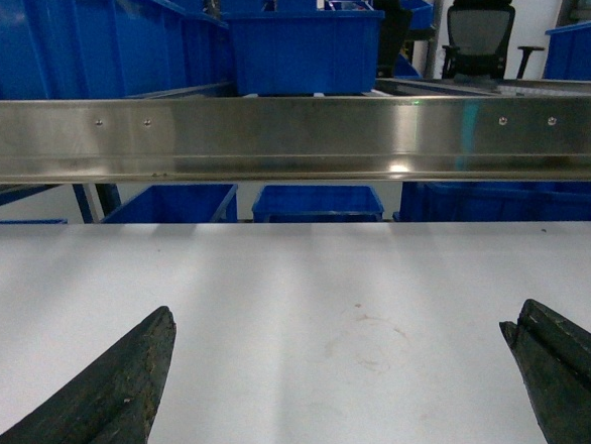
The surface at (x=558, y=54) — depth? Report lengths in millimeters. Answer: 1228
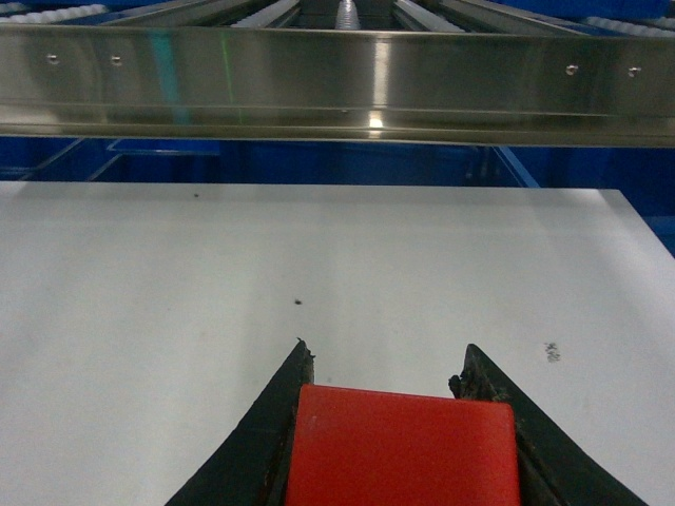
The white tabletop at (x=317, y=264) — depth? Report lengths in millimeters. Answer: 418
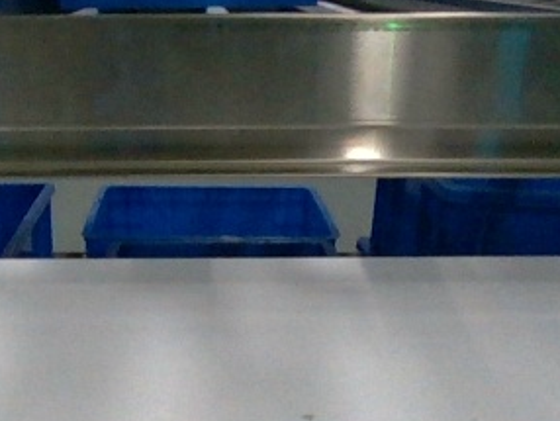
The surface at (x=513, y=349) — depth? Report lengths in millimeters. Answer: 501
